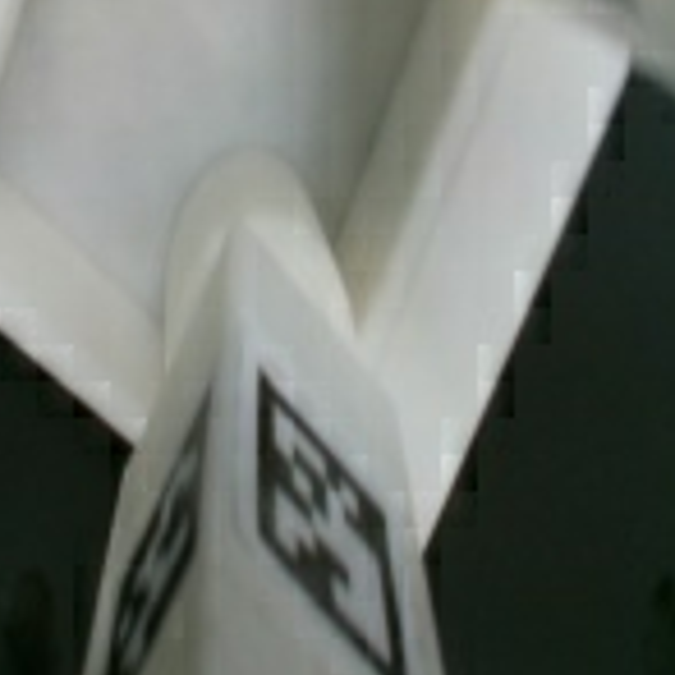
- How much distance separates the camera from pixel column 273, row 401? [mm]
- 89 millimeters
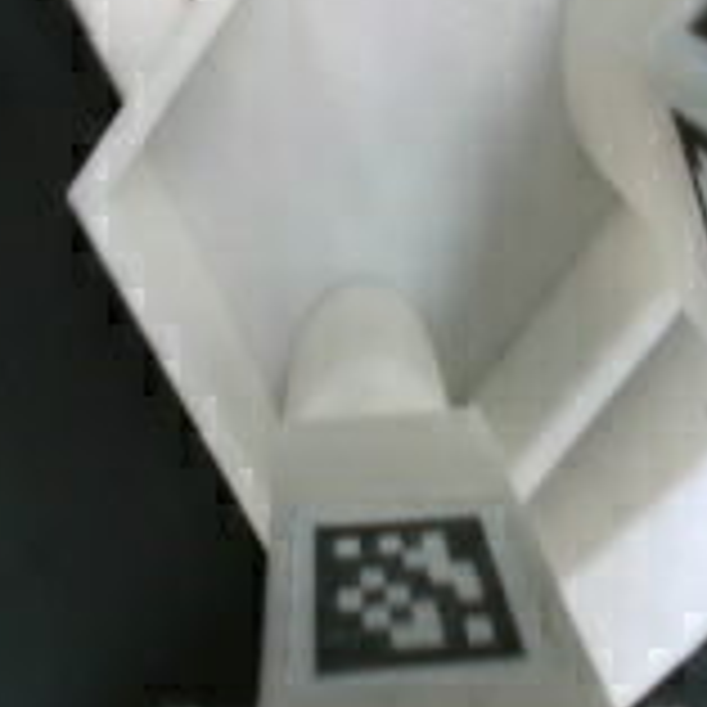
- How much distance separates the camera from pixel column 659, row 542? [mm]
- 127 millimeters
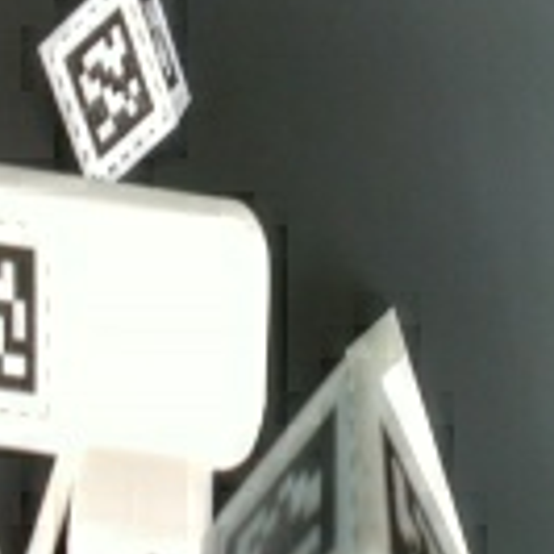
- How much distance separates the camera from pixel column 322, row 268? [mm]
- 241 millimeters
